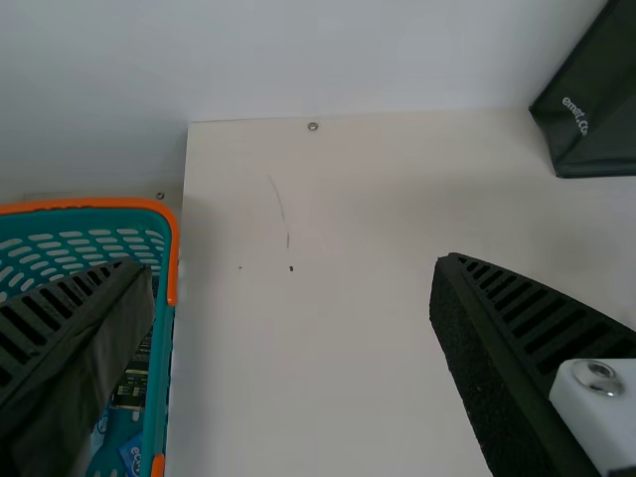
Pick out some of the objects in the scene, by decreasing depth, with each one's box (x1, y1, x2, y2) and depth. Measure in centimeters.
1. black bag: [530, 0, 636, 178], 46.9 cm
2. teal plastic basket: [0, 198, 178, 477], 46.2 cm
3. blue packet: [117, 431, 142, 477], 45.6 cm
4. black package: [111, 331, 152, 410], 44.6 cm

